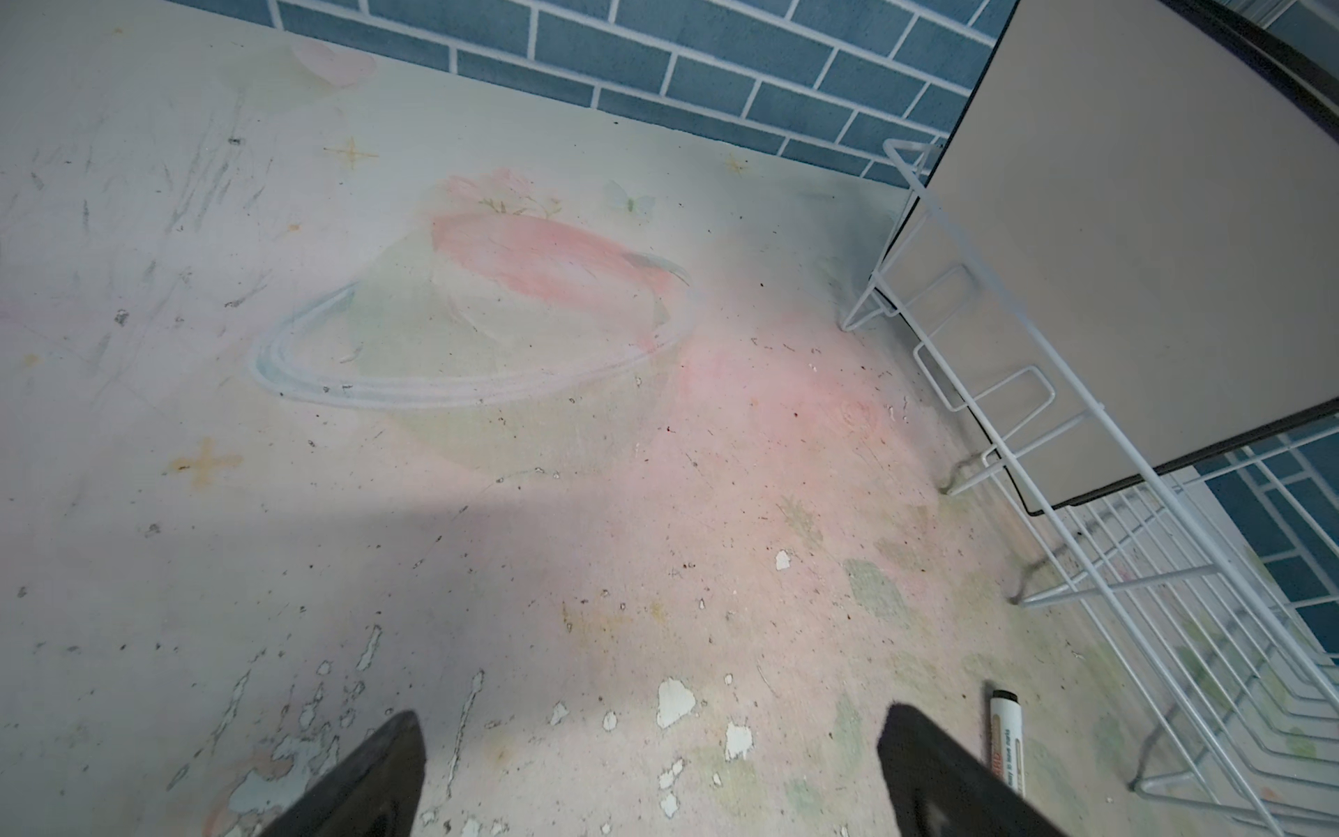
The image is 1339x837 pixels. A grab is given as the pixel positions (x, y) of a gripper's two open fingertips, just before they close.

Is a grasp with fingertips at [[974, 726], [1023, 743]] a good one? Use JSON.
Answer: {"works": true}

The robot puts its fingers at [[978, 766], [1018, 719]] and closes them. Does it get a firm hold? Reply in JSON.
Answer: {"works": false, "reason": "slips"}

